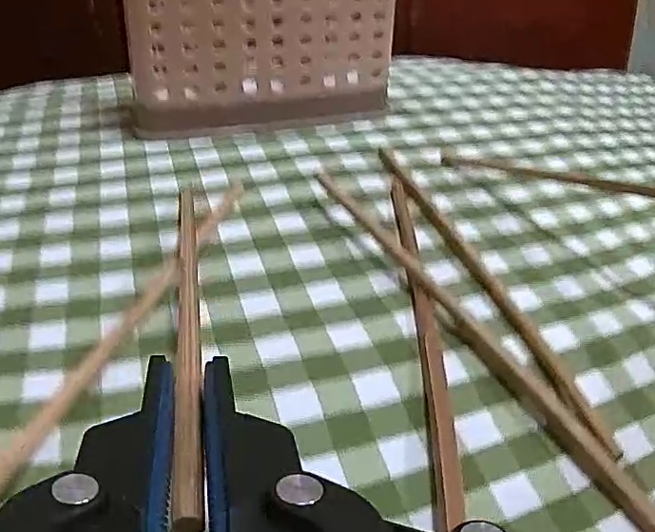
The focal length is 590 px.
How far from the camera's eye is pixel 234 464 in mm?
82

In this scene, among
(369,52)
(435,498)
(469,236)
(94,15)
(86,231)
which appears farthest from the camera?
(94,15)

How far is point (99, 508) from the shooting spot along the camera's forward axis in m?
0.068

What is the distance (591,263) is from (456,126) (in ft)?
0.559

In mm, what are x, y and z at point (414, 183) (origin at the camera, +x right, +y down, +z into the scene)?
(50, -45, 326)

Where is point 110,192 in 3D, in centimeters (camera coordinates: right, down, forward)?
(-11.8, -4.0, 30.4)

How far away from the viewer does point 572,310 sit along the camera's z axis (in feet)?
0.817

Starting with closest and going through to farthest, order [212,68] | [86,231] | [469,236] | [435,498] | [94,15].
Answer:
[435,498], [86,231], [469,236], [212,68], [94,15]

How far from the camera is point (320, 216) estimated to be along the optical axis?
0.298m

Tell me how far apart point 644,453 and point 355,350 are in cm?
11.9

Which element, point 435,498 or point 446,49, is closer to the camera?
point 435,498

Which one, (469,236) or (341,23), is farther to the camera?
(341,23)

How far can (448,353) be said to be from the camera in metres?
0.220

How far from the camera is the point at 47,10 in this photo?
707mm

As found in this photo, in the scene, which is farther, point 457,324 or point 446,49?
point 446,49

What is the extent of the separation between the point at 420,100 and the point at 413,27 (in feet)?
1.064

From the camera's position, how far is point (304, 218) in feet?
0.969

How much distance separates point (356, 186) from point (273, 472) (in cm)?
25.6

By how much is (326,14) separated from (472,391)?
25.5 cm

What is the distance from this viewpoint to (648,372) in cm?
21.9

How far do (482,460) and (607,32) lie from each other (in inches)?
29.14

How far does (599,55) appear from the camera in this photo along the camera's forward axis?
0.732 metres

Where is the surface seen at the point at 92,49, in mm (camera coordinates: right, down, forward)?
(-324, -309, 743)
